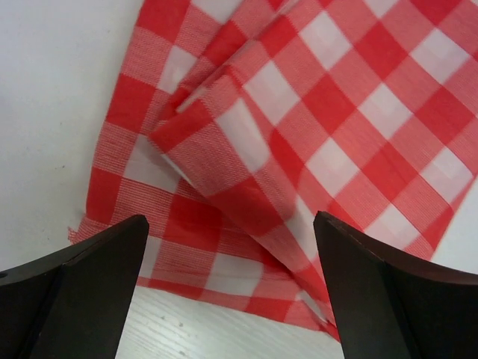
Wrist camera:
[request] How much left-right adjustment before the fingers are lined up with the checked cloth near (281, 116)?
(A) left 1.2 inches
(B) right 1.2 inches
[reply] B
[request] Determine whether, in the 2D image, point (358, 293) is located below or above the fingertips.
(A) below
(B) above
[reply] A
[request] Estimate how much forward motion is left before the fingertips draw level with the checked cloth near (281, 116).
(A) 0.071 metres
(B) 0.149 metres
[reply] A
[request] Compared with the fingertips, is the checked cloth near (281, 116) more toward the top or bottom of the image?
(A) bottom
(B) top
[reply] B
